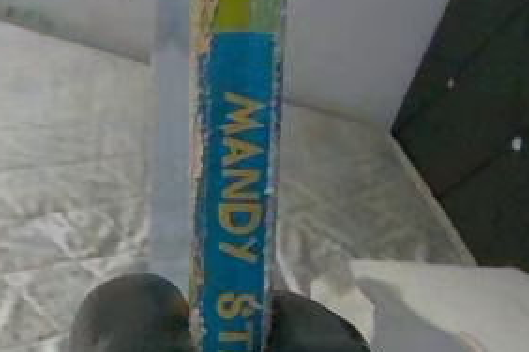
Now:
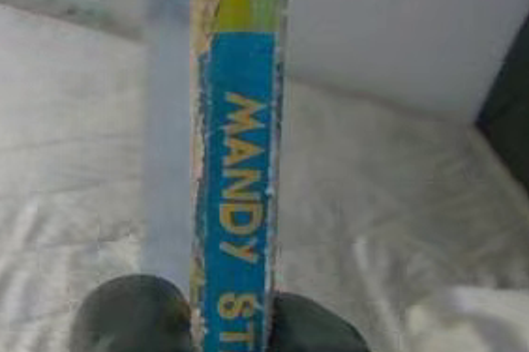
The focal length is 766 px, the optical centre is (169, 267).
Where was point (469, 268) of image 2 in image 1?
[374, 251]
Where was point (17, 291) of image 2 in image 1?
out of view
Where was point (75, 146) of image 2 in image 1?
[8, 133]
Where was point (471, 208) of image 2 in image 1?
[381, 202]
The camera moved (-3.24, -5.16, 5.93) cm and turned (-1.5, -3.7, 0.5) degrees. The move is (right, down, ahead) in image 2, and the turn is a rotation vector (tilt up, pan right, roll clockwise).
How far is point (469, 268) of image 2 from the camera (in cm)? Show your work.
Match in image 1: (374, 251)
Lens distortion: small
With the camera's turn undone = (374, 251) rotated by (1.5, 3.7, -0.5) degrees = (428, 228)
Disparity in x = 428 − 469 = -41 px
Pixels from centre = 428 − 169 = 259 px
Depth = (focal length × move right − pixels from centre × move ahead) ÷ disparity = (766 × (-3.24) − 259 × 5.93) ÷ (-41) = (-2481.84 − 1535.87) ÷ (-41) = -4017.71 ÷ (-41) = 98.0 cm
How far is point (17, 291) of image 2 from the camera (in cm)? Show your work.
Match in image 1: out of view, so can't triangulate
Estimated depth ≈ 71.2 cm
